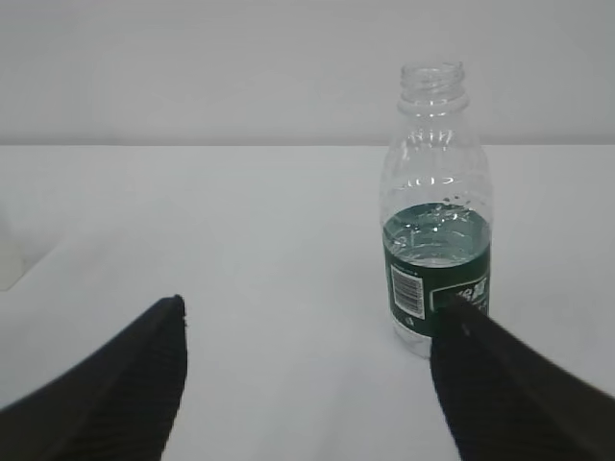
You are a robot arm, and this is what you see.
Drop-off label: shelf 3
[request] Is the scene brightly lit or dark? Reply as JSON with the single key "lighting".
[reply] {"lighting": "bright"}
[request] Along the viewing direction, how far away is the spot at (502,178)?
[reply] Depth: 45.5 centimeters.
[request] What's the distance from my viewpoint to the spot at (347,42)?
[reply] The depth is 51.0 centimeters.
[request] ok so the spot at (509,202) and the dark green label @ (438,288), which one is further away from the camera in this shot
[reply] That's the spot at (509,202).
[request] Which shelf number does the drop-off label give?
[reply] Shelf 3
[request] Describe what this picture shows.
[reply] A clear plastic bottle with a dark green label and no cap stands on a white surface, with two dark gripper fingers in the foreground.
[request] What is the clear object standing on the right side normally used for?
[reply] It is normally used to hold a drink.
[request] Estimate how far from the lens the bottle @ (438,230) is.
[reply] Depth: 24.5 centimeters.
